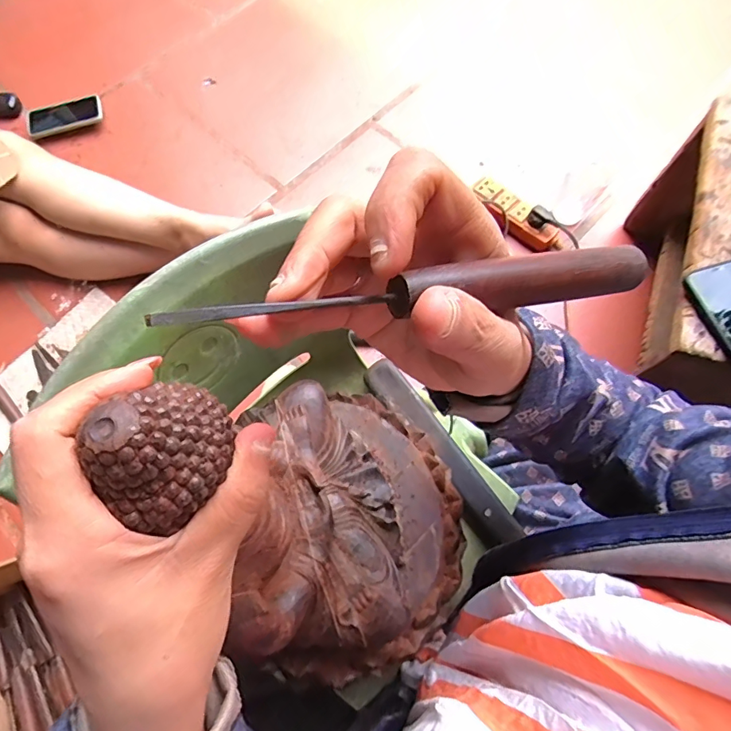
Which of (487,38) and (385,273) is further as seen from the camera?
(487,38)

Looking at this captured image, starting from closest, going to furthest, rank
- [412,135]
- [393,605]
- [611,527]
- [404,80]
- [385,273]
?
[385,273] → [611,527] → [393,605] → [404,80] → [412,135]

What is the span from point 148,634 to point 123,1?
1.556 metres

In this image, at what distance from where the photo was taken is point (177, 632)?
6.07 inches

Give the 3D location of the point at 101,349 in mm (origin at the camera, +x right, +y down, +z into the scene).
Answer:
(-173, -11, 301)

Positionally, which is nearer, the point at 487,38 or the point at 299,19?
the point at 487,38

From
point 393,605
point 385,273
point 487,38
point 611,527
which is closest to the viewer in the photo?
point 385,273

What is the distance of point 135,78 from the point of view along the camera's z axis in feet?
3.416

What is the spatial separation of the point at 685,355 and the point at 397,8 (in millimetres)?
920

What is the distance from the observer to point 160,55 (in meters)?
1.051

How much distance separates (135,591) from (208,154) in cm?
101.1

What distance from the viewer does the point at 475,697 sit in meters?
0.268

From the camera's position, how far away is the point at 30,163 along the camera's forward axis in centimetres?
75.9

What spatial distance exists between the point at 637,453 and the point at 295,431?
235 mm

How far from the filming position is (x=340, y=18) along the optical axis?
3.327 feet

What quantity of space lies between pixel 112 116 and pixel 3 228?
376 mm

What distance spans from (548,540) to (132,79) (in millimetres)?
1246

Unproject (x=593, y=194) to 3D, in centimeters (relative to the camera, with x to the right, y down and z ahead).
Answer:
(40.0, -30.0, 80.4)

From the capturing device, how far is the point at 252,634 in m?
0.220

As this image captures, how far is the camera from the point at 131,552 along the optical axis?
0.148 metres

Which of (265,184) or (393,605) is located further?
(265,184)

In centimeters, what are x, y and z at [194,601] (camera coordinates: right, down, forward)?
(-5.9, 8.1, 15.8)

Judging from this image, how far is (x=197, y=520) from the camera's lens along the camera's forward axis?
6.32 inches
